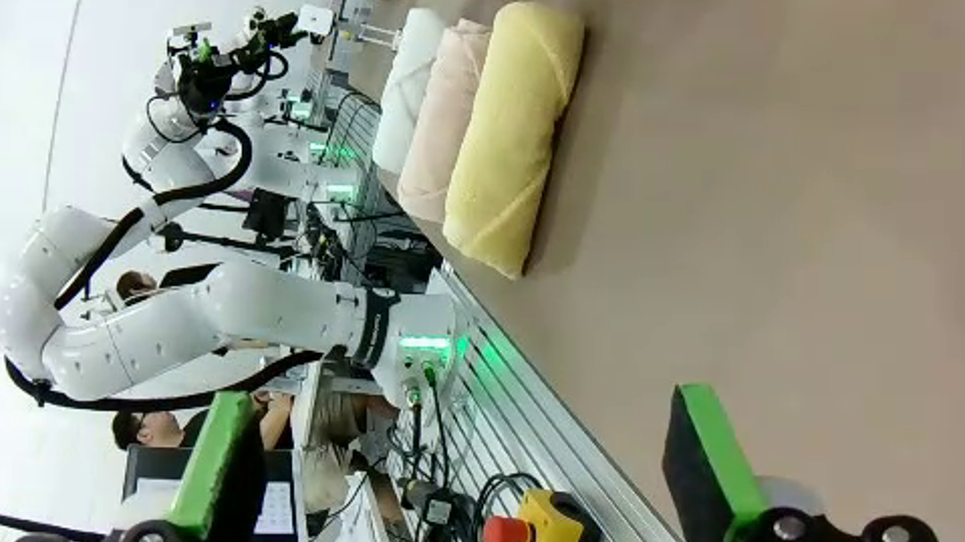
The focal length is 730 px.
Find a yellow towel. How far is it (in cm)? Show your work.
Pixel: (532, 59)
Opposite edges: (478, 258), (546, 7)
Apparent size = sqrt((546 - 478)**2 + (258 - 7)**2) = 260 px
Actual size ~ 21.0 cm
Depth = focal length * actual size / apparent size = 730 * 21.0 / 260 = 59.0 cm
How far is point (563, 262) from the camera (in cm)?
56.3
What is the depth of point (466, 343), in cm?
109.1
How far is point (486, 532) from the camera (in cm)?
68.9
